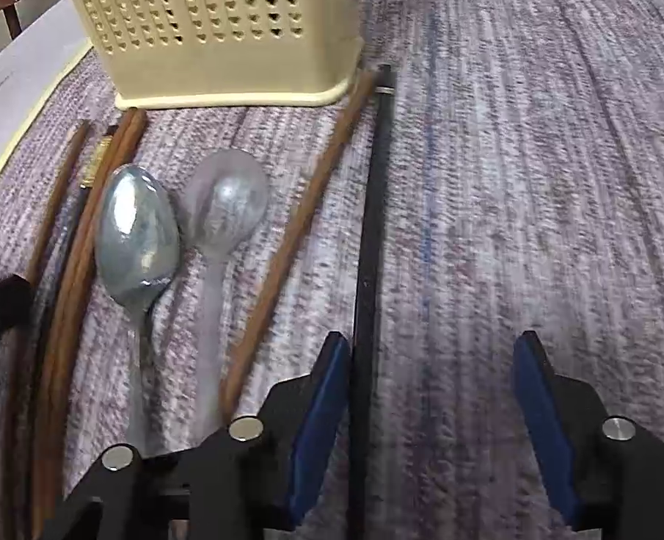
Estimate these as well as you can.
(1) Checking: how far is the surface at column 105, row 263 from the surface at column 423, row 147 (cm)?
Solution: approx. 13.1 centimetres
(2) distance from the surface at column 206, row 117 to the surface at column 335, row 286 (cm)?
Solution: approx. 11.3 centimetres
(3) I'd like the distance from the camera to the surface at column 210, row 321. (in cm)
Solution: approx. 14.5 centimetres
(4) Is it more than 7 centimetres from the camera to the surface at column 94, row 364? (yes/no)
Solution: yes
